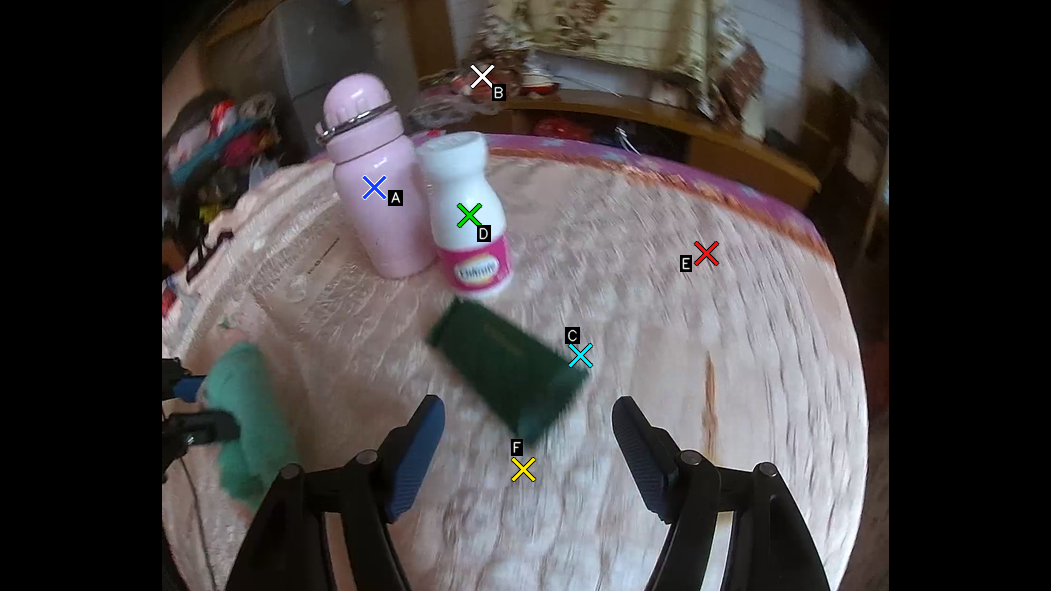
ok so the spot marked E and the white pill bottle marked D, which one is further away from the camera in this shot the spot marked E
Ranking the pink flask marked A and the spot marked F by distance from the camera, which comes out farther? the pink flask marked A
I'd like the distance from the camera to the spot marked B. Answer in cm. 104.0 centimetres
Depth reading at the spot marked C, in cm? 16.7 centimetres
